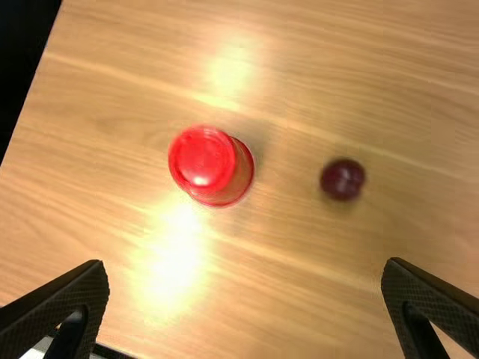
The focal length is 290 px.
Say the depth of the dark purple ball. In mm, please. Return JSON.
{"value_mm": 321}
Grasp planning: width of the dark purple ball, in mm? Return JSON.
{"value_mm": 46}
